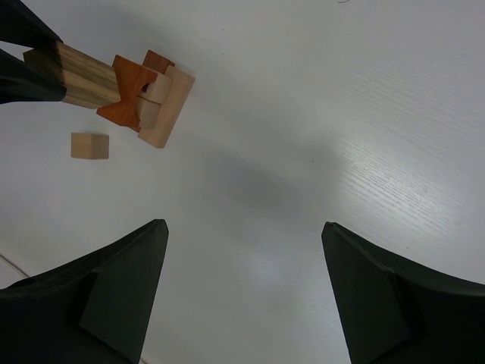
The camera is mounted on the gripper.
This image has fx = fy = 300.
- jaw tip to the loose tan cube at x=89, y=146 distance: 27.4 cm.
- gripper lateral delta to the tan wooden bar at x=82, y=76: Left: 11.4 cm.
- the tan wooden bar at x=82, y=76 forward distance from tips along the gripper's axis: 11.8 cm.
